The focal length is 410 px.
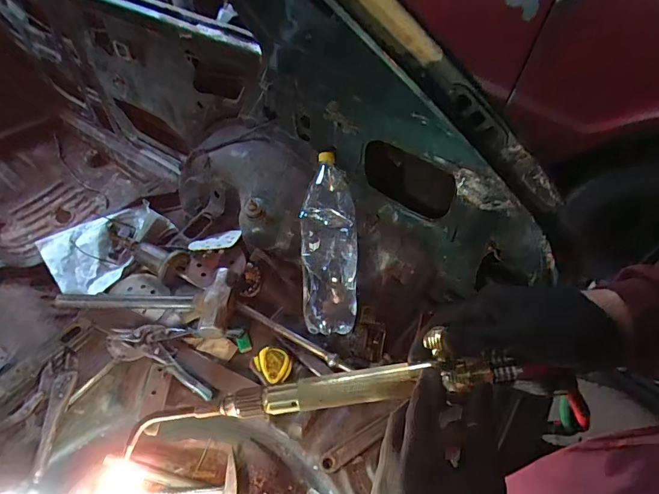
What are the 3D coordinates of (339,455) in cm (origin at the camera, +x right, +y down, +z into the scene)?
(1.6, 33.4, 65.9)

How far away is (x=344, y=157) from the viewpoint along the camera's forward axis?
83.9 cm

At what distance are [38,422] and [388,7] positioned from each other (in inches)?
32.98

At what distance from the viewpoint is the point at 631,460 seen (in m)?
0.272

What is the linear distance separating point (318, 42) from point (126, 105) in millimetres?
1083

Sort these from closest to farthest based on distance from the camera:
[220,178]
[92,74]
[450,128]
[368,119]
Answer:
[450,128], [368,119], [220,178], [92,74]

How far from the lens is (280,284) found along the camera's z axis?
2.871ft

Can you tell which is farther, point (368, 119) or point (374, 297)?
point (374, 297)

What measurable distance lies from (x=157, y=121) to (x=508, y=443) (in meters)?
1.404

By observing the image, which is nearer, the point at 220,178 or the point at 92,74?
the point at 220,178

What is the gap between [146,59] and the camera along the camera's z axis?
3.783ft

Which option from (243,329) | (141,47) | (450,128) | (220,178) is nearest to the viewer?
(450,128)

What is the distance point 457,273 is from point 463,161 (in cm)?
26.0

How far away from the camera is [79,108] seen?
1.825 m

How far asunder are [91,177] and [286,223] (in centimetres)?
133.6

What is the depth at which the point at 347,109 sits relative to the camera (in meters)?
0.695

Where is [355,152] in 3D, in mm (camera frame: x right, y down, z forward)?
(50, -186, 809)

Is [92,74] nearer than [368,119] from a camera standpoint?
No

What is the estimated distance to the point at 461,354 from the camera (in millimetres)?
344

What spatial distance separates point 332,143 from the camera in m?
0.815

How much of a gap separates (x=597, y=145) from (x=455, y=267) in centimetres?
77.9

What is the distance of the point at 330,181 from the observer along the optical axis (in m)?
0.844

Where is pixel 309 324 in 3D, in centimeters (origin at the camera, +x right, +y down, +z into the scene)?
(-3.6, 14.5, 77.0)
